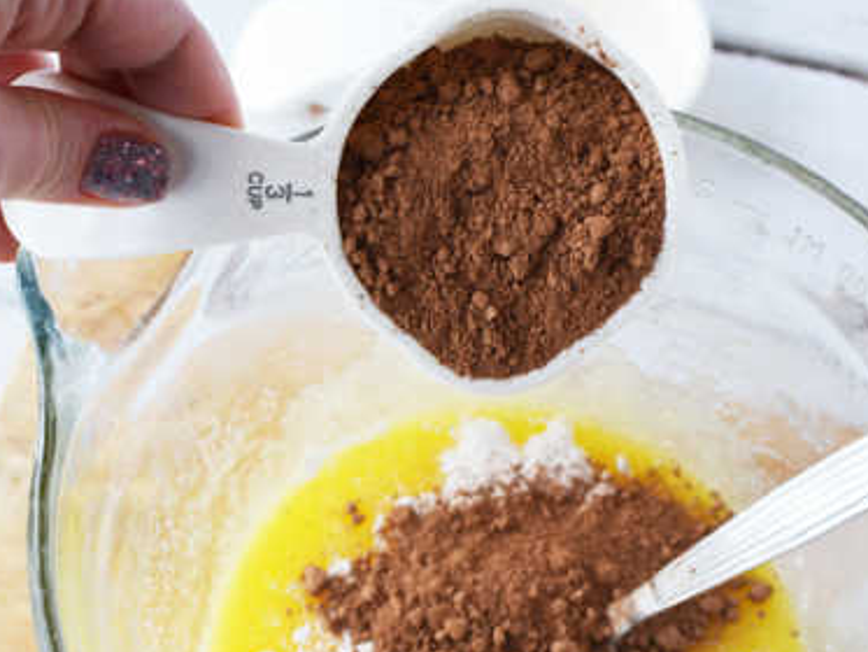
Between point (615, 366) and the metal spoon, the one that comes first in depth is the metal spoon.
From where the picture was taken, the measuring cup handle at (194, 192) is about 351 mm away.
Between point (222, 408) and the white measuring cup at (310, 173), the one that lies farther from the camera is point (222, 408).
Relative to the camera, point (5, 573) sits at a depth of 435 mm.
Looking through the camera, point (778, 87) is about 530 mm away.
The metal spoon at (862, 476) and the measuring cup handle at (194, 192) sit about 148 mm from each other.
